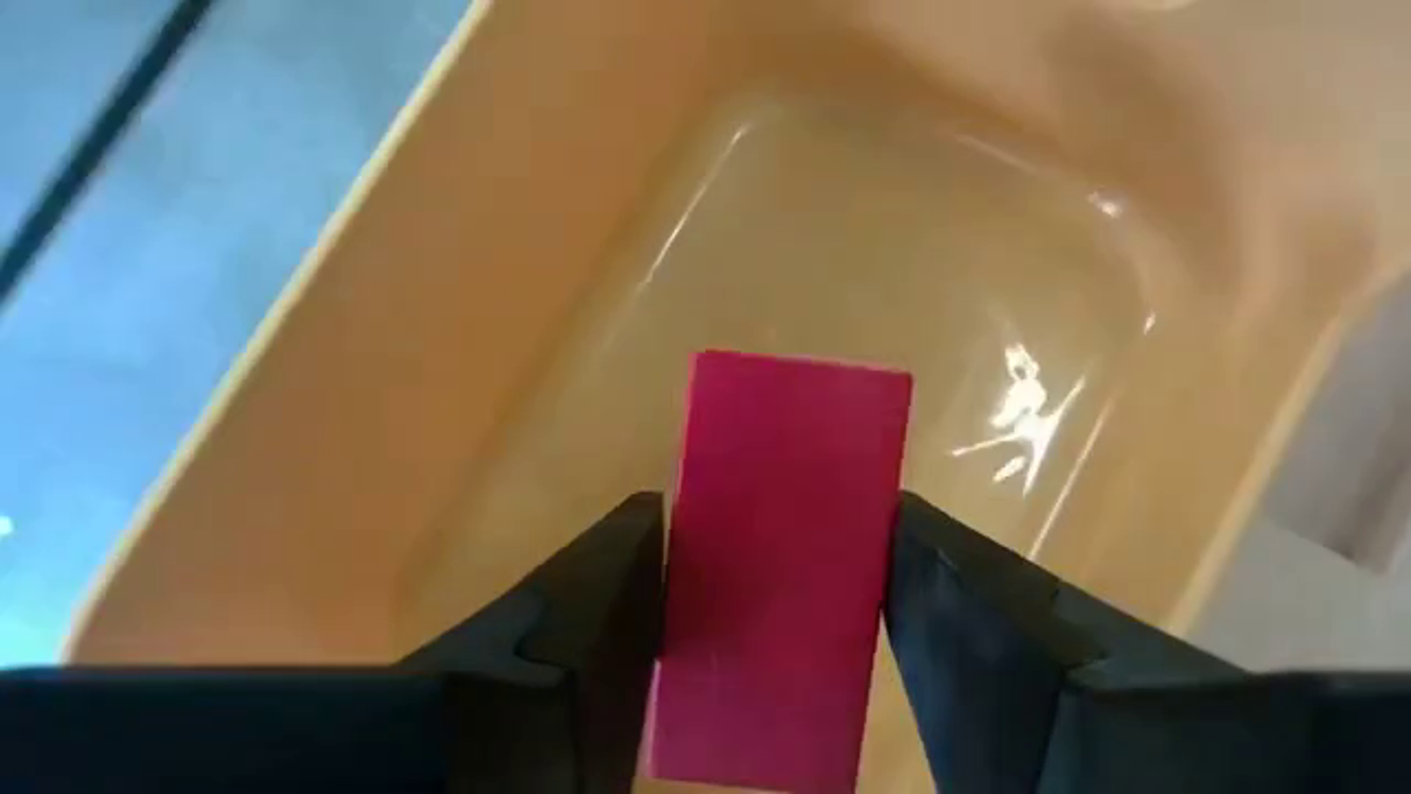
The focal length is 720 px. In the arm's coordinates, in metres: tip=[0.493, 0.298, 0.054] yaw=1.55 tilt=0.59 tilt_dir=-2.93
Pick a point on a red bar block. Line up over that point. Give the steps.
Red bar block: at (796, 422)
Spot straight below the gripper: (776, 527)
Gap right in the picture: about 0.005 m
Gap up in the picture: about 0.013 m
Picture right, in the arm's axes = (cos(yaw), sin(yaw)) = (cos(1.55), sin(1.55)) = (0.021, 1.000)
Picture up, in the arm's axes = (-sin(yaw), cos(yaw)) = (-1.000, 0.021)
Move = gap right * picture right + gap up * picture up = 0.005 * (0.021, 1.000) + 0.013 * (-1.000, 0.021) = (-0.013, 0.005) m
Goal = tip + move = (0.493, 0.298) + (-0.013, 0.005) = (0.480, 0.303) m
Distance to move = sqrt((-0.013)^2 + 0.005^2) = 0.014 m
Lined up before the move (within 0.02 m)? 0.014 < 0.02, so yes
